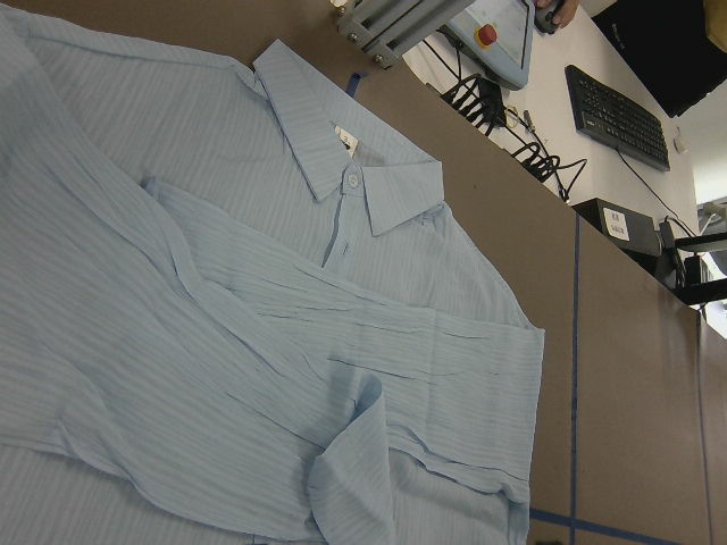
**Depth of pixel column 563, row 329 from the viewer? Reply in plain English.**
Depth: 0.656 m.

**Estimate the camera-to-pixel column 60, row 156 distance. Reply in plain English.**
Estimated at 0.316 m.

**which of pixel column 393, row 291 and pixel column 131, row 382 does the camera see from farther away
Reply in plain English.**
Farther: pixel column 393, row 291

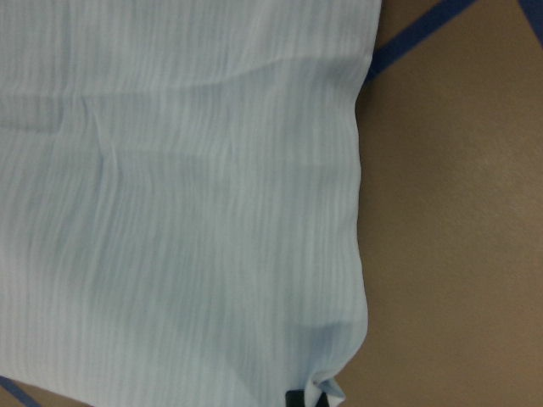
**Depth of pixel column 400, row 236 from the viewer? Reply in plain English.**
Depth: 0.227 m.

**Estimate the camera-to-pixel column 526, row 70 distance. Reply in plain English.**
Estimated at 0.191 m.

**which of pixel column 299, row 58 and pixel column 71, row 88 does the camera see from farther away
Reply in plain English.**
Farther: pixel column 71, row 88

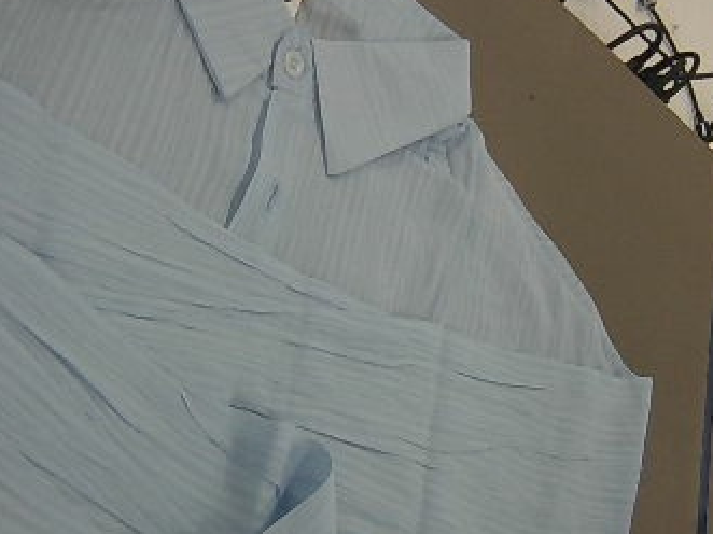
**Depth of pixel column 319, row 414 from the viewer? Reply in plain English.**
Depth: 0.430 m.

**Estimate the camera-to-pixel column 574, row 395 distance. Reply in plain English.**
Estimated at 0.556 m.

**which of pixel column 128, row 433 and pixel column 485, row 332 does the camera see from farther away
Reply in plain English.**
Farther: pixel column 485, row 332

